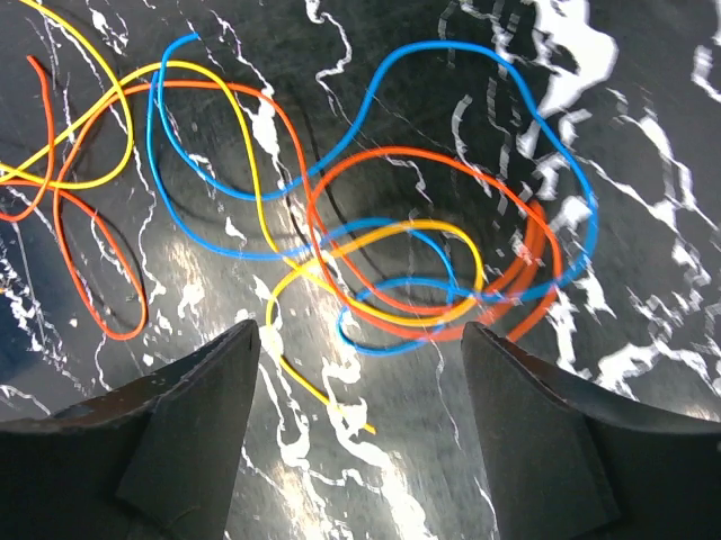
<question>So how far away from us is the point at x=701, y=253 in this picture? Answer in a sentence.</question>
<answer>In camera coordinates, the point at x=701, y=253 has a depth of 7.1 in.</answer>
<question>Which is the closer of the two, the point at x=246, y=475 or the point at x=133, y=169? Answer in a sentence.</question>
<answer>Of the point at x=246, y=475 and the point at x=133, y=169, the one in front from the camera's view is the point at x=133, y=169.</answer>
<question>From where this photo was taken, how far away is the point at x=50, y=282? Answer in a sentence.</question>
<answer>Looking through the camera, the point at x=50, y=282 is about 9.7 in away.</answer>
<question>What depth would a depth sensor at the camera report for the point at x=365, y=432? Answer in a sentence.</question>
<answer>The depth of the point at x=365, y=432 is 9.7 in.</answer>
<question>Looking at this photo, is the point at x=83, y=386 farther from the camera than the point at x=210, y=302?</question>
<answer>Yes</answer>
